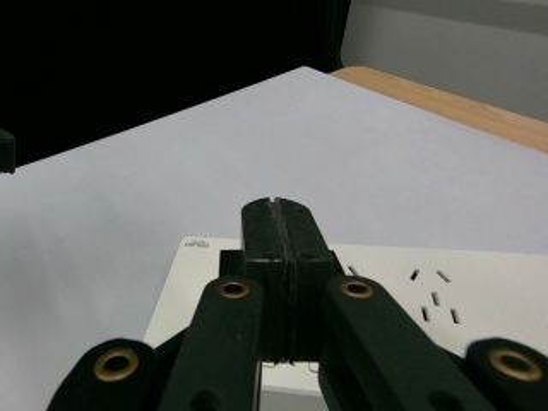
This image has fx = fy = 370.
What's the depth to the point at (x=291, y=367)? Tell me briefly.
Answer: Estimated at 16.0 cm.
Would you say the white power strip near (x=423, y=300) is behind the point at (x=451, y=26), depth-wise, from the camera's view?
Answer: no
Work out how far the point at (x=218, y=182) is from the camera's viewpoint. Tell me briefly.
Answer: Close to 30.6 cm.
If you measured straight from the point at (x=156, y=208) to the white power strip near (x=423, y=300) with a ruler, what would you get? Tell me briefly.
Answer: Roughly 19.5 cm in a straight line.
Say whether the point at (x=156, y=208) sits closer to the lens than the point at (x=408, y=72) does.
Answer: yes
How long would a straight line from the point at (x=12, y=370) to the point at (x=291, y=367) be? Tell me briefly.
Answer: Estimated: 14.8 cm.
